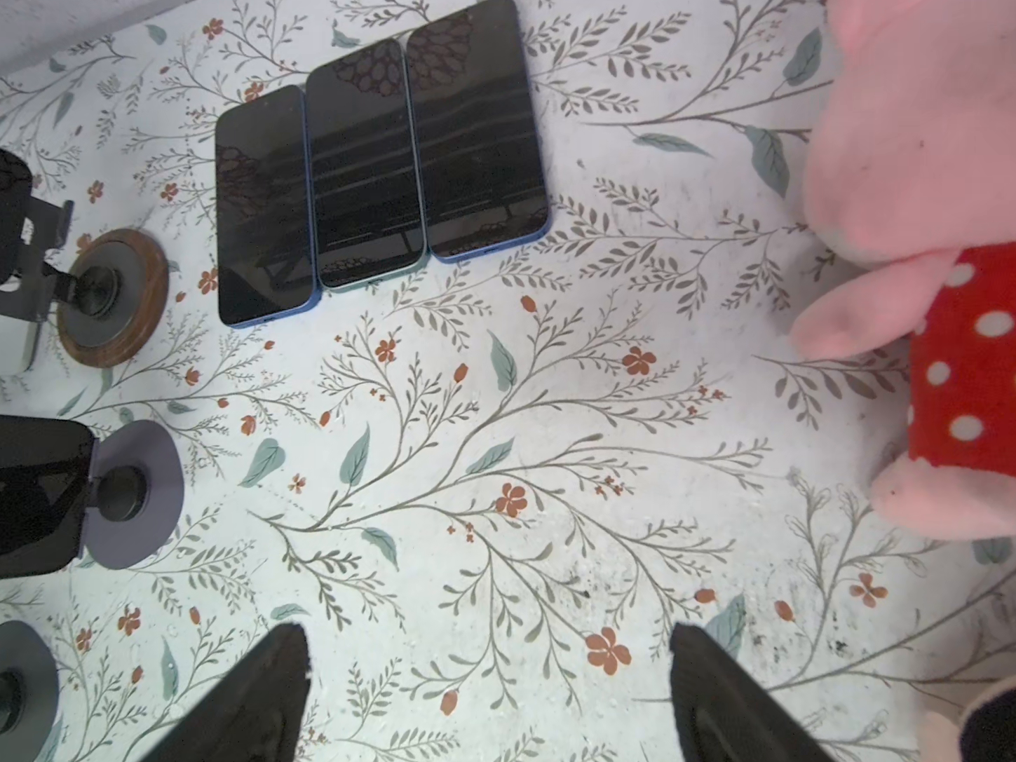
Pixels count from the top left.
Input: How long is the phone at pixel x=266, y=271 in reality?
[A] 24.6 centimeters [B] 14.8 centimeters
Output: B
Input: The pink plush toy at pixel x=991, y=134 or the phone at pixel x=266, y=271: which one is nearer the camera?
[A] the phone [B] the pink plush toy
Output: B
